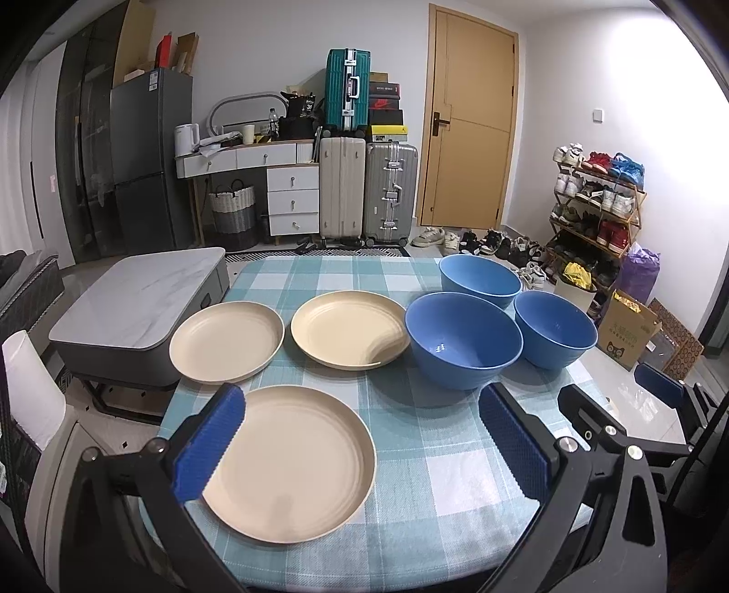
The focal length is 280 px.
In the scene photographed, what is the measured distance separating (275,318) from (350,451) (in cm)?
26.0

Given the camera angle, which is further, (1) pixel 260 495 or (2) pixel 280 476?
(2) pixel 280 476

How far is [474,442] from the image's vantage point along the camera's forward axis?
296 mm

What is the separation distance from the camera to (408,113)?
1.890 metres

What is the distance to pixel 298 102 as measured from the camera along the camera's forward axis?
1418 millimetres

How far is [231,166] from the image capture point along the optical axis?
151.0 centimetres

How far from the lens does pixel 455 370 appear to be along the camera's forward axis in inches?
11.84

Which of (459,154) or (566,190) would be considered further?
(459,154)

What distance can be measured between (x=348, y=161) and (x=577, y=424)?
181.4 cm

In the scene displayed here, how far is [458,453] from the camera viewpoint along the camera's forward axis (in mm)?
285

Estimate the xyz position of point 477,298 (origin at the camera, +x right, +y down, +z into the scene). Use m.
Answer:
(0.180, -0.008, 0.414)

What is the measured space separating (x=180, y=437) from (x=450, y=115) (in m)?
2.608

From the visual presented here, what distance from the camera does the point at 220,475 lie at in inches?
9.18

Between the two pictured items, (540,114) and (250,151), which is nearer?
(250,151)

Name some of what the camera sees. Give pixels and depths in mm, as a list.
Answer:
- checked table (455, 461): 276 mm
- grey marble-topped low table (136, 297): 668 mm

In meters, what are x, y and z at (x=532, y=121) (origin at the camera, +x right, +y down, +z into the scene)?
(1.559, -1.663, 1.801)

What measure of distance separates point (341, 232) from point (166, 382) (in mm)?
1537

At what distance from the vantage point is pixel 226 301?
20.56 inches
